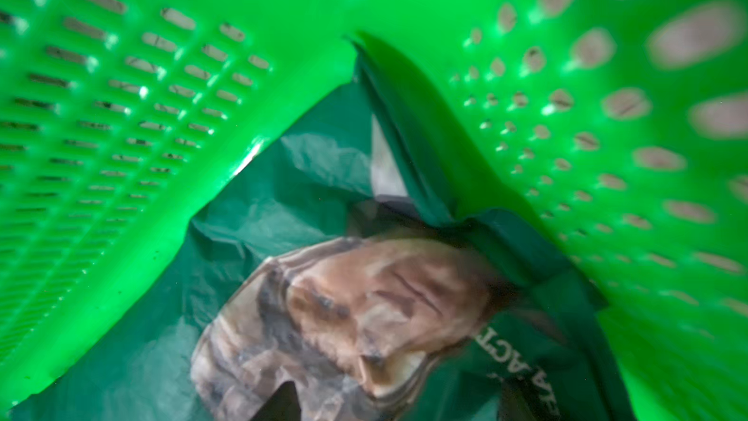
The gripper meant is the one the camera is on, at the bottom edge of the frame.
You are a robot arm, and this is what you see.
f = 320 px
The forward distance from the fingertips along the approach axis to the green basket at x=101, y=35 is 1.2 centimetres.
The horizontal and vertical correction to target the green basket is 6.4 centimetres left and 9.0 centimetres up.
